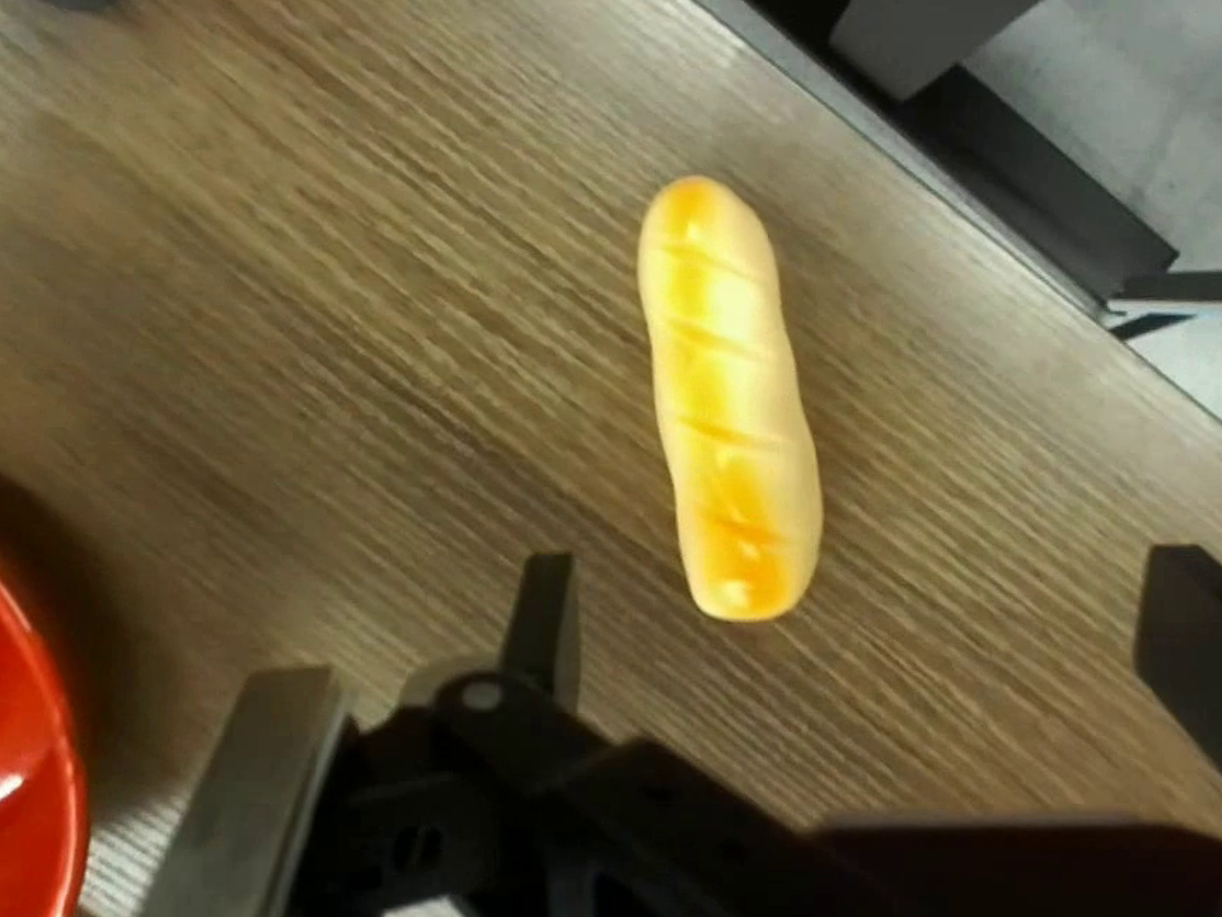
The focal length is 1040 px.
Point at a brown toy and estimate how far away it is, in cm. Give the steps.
Pixel: (734, 405)
Edges: (688, 178), (769, 620)
Span in pixels = sqrt((769 - 688)**2 + (620 - 178)**2) = 449 px
Actual span ~ 9.9 cm
Distance from the camera = focal length * actual span / span in pixels = 1040 * 9.9 / 449 = 22.9 cm
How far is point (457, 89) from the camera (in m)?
0.24
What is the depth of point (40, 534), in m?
0.26
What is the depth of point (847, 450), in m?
0.25
